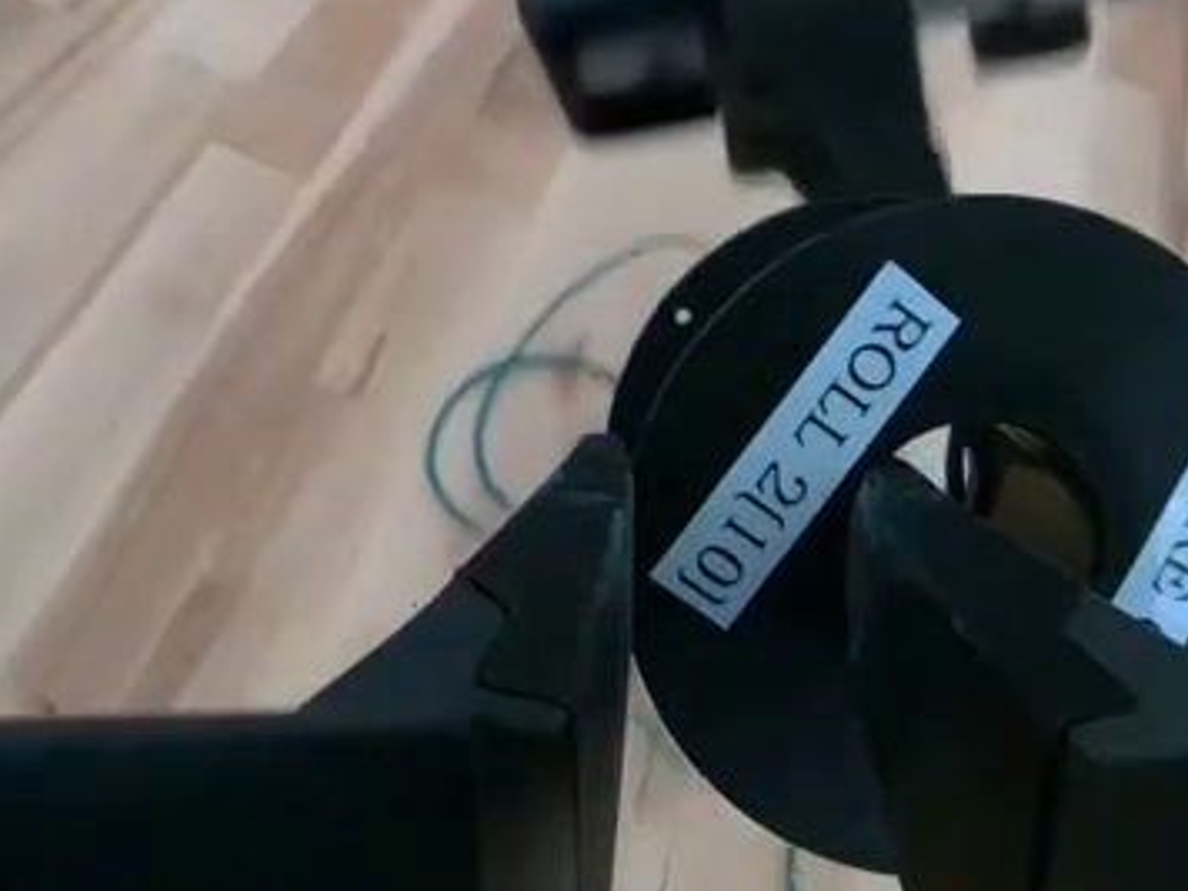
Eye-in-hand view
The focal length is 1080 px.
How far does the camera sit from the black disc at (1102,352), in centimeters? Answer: 10.6
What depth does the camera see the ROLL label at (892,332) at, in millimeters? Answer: 103
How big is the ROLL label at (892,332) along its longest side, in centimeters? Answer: 3.7
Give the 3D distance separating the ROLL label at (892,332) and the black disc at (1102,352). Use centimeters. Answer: 2.2
